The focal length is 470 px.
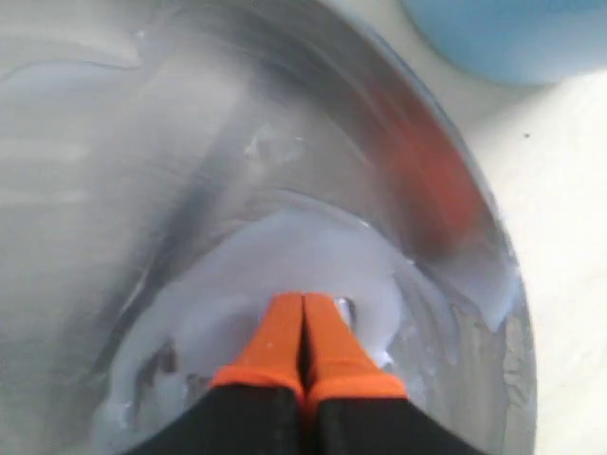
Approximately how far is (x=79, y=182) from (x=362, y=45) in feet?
0.249

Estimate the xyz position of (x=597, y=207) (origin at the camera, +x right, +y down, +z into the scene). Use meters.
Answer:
(0.093, 0.000, 0.149)

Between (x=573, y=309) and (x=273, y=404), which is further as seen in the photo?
(x=573, y=309)

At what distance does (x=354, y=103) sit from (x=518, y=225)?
0.209 feet

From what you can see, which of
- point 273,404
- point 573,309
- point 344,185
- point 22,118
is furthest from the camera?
point 573,309

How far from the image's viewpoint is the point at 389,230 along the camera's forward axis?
0.127 meters

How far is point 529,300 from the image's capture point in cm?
14.4

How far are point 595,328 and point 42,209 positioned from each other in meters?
0.165

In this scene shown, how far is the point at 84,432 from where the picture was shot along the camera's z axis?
0.369 feet

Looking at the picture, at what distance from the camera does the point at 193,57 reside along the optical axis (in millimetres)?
111

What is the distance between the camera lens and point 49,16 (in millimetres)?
102

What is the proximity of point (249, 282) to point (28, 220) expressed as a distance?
5.2 centimetres

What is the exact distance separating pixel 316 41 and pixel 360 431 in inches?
3.47

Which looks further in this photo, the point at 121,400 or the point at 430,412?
the point at 430,412

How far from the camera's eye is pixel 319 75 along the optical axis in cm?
11.8

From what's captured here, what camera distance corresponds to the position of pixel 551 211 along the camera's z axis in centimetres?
14.4

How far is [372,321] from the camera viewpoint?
0.129 m

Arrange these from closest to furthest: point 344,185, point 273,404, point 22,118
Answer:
point 273,404 → point 22,118 → point 344,185

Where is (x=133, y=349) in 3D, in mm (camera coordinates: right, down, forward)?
(-41, 35, 114)

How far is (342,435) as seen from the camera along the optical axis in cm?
6.3

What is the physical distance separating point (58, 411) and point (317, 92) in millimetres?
99

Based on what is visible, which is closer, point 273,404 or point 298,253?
point 273,404

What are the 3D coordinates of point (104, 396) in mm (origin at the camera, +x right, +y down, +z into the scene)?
(-47, 46, 113)
